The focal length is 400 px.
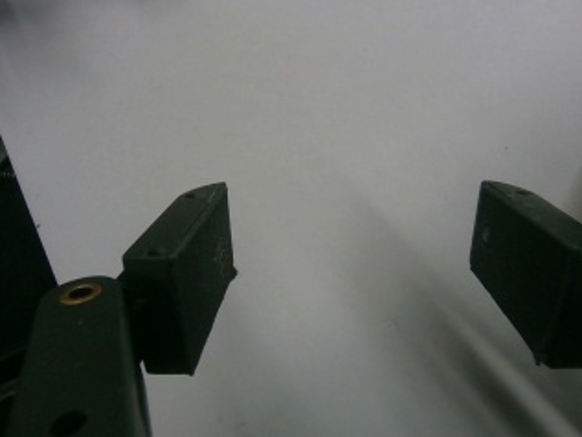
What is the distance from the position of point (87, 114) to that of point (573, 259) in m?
0.254

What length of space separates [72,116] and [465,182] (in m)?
0.224

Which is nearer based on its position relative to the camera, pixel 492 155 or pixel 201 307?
pixel 201 307

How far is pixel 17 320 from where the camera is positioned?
188 mm

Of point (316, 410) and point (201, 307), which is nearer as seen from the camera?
point (201, 307)

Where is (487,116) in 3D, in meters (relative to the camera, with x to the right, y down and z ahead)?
(0.085, -0.044, 0.165)

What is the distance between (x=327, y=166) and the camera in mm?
177

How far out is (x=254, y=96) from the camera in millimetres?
211

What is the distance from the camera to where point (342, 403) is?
0.130 m

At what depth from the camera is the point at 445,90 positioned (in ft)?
0.585

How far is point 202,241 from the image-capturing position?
3.39 inches

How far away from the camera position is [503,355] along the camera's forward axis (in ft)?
0.399

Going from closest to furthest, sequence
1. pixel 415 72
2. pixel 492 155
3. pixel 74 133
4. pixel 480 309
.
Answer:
pixel 480 309, pixel 492 155, pixel 415 72, pixel 74 133

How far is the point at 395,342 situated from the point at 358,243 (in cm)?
4.0

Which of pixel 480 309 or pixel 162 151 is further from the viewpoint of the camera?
pixel 162 151

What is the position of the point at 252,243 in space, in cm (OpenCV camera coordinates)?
(-1.6, 1.0, 16.9)

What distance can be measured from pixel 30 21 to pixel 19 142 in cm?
13.0

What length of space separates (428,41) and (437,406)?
16.8 centimetres

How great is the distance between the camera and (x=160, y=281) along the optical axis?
0.073 m

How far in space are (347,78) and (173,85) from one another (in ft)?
0.335

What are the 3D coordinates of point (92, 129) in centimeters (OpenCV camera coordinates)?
(-11.1, -5.0, 23.5)

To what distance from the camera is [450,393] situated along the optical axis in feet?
0.398

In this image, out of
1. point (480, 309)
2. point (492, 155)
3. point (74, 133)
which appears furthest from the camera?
point (74, 133)
